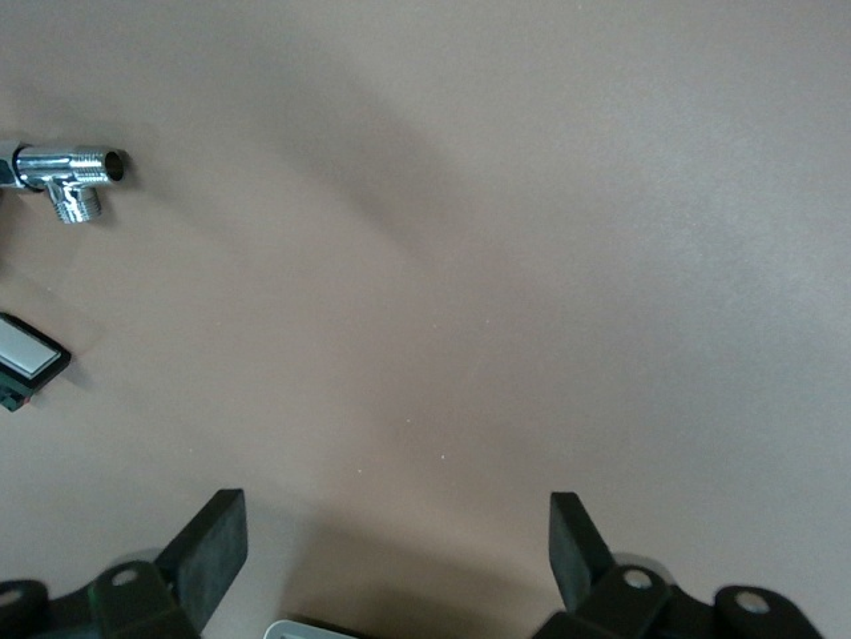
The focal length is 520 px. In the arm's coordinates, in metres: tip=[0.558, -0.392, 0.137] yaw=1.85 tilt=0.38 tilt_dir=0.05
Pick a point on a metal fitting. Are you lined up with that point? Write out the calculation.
Metal fitting: pixel (67, 172)
Where the gripper would land: (433, 322)
Gap right in the image ≈ -0.178 m
Gap up in the image ≈ 0.088 m
Image right, in the arm's axes = (cos(yaw), sin(yaw)) = (cos(1.85), sin(1.85)) = (-0.276, 0.961)
Image up, in the arm's axes = (-sin(yaw), cos(yaw)) = (-0.961, -0.276)
Move = gap right × image right + gap up × image up = -0.178 × (-0.276, 0.961) + 0.088 × (-0.961, -0.276) = (-0.035, -0.195) m
Target = tip + move = (0.558, -0.392) + (-0.035, -0.195) = (0.523, -0.587) m
Length of the move = √((-0.035)² + (-0.195)²) = 0.198 m
Lined up (within 0.02 m)? 0.198 ≥ 0.02, so no
